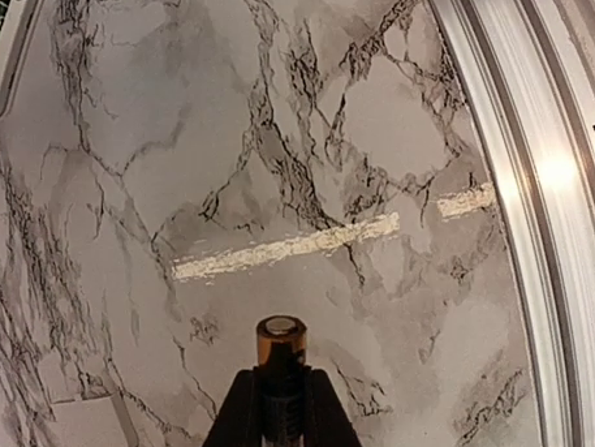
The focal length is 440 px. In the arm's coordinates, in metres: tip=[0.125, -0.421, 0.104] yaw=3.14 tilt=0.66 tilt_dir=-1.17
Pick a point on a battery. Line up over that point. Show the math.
Battery: at (280, 338)
Where the gripper would land: (282, 389)
Offset right in the picture ≈ 0.004 m
Offset up in the picture ≈ 0.015 m
Picture right, in the arm's axes = (cos(yaw), sin(yaw)) = (cos(3.14), sin(3.14)) = (-1.000, 0.002)
Picture up, in the arm's axes = (-sin(yaw), cos(yaw)) = (-0.002, -1.000)
Move = offset right × picture right + offset up × picture up = 0.004 × (-1.000, 0.002) + 0.015 × (-0.002, -1.000) = (-0.004, -0.015) m
Goal = tip + move = (0.125, -0.421) + (-0.004, -0.015) = (0.121, -0.436) m
Length of the move = √((-0.004)² + (-0.015)²) = 0.016 m
Lined up before moving (within 0.02 m)? 0.016 < 0.02, so yes
